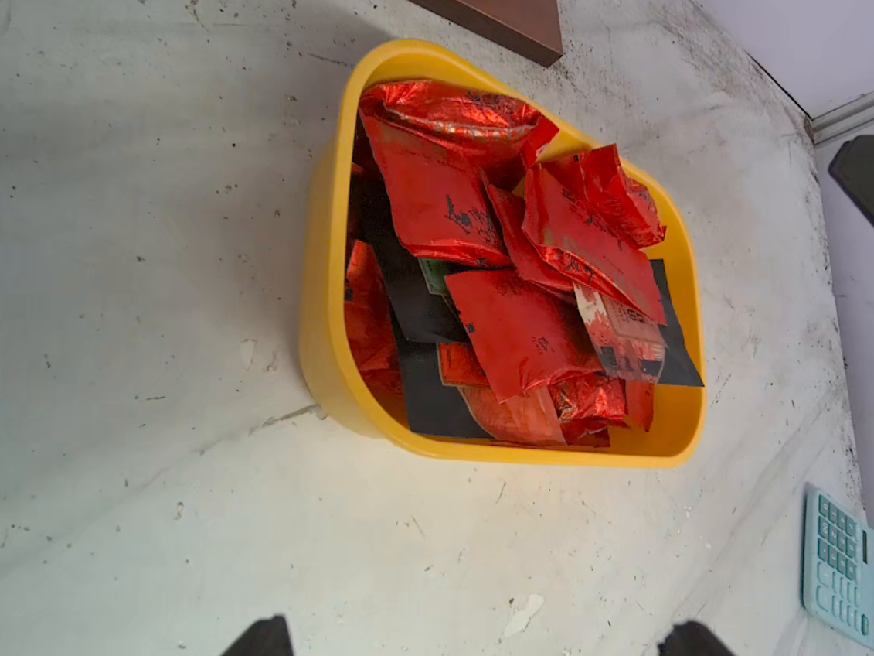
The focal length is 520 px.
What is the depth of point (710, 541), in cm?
42.3
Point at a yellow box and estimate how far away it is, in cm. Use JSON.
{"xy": [401, 60], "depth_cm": 21.2}
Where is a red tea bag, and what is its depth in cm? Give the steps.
Location: (525, 331)
Edges: (500, 270), (548, 384)
Apparent size = √((548 - 500)² + (384 - 270)²) = 124 px
Actual size ≈ 5.3 cm
Distance = focal length · actual size / apparent size = 520 · 5.3 / 124 = 22.2 cm
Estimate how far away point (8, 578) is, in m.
0.163
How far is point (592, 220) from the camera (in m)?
0.277
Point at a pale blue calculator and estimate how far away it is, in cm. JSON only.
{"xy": [849, 557], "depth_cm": 55.2}
